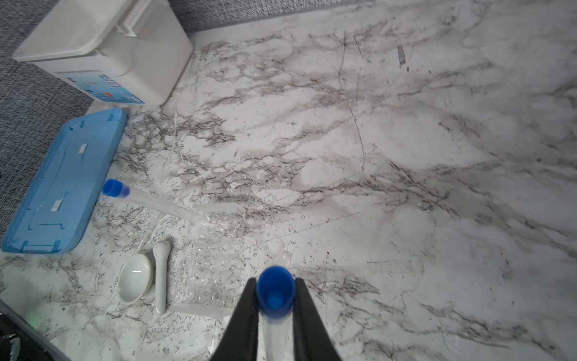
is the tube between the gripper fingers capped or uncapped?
capped
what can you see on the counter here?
there's a white tub, a blue tray-like thing, clear tubes with blue caps, and a small white bowl with a pestle.
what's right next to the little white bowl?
a white pestle
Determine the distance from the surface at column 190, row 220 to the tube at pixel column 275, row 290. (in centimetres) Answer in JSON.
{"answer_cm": 31.2}
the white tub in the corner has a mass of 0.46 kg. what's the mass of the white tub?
the white tub's mass is 0.46 kg.
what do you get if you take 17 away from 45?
45 minus 17 is 28.
